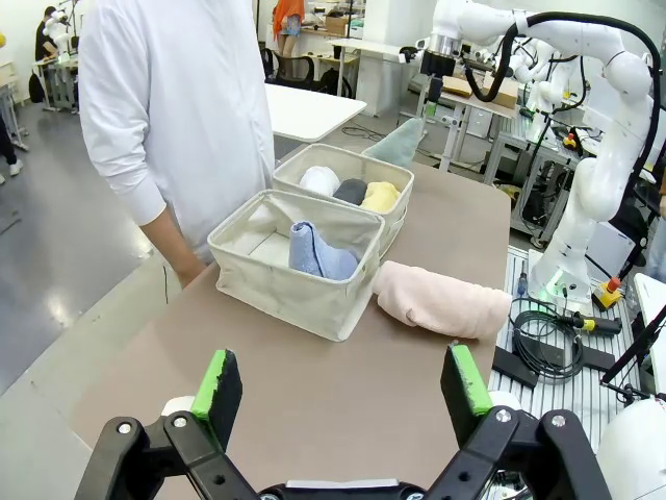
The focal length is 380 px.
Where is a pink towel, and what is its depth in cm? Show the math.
Location: (442, 300)
Edge pixels: (373, 285), (505, 321)
Apparent span = √((505 - 373)² + (321 - 285)²) = 137 px
Physical span ≈ 25.2 cm
Distance = focal length · physical span / apparent span = 380 · 25.2 / 137 = 69.9 cm
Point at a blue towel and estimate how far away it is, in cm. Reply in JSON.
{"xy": [323, 251], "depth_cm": 62.8}
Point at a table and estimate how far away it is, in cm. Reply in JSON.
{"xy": [261, 396], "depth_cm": 55.7}
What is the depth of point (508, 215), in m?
1.036
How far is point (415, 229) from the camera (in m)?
0.927
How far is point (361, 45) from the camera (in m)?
3.407
